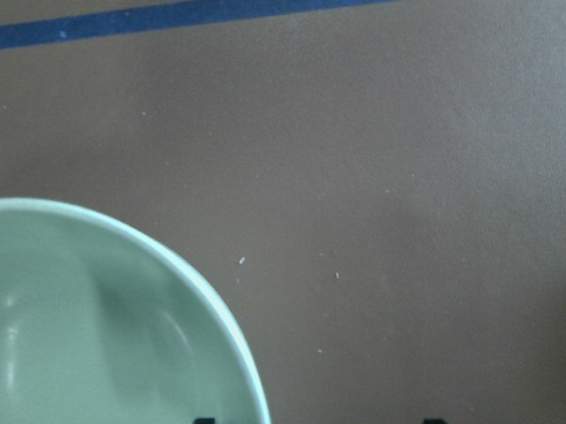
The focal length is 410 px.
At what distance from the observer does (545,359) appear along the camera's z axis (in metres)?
0.15

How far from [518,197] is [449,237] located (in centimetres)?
3.0

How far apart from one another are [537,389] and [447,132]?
0.10 m

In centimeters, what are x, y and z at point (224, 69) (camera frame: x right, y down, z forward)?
(-2.4, -5.6, 16.2)

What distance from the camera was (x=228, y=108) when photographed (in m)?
0.16

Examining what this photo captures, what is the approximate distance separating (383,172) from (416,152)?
1.5cm

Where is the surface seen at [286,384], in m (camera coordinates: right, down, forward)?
(0.001, 0.067, 0.157)

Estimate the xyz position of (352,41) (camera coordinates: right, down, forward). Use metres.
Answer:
(0.026, -0.066, 0.159)

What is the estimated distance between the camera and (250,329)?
15.8cm

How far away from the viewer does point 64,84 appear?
0.17 m

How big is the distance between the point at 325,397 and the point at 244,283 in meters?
0.05

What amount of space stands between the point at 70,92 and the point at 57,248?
0.06m

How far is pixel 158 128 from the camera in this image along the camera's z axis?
0.16 metres

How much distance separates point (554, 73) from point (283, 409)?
0.16m

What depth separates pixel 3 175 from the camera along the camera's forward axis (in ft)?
0.55

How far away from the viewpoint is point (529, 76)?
154 mm

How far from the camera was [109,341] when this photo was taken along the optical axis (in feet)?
0.51

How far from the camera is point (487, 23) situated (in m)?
0.16
